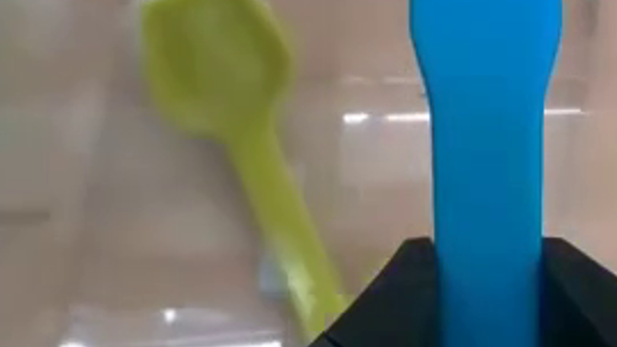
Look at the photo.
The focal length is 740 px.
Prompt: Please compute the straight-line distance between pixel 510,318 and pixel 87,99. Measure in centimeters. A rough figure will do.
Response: 16 cm

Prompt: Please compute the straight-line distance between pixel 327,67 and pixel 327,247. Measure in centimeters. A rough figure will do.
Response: 6 cm

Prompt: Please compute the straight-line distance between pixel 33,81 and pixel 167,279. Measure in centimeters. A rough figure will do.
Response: 7 cm

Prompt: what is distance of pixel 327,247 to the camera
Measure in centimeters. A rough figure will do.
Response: 23 cm

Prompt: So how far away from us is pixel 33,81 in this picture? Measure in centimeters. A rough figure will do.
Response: 23 cm

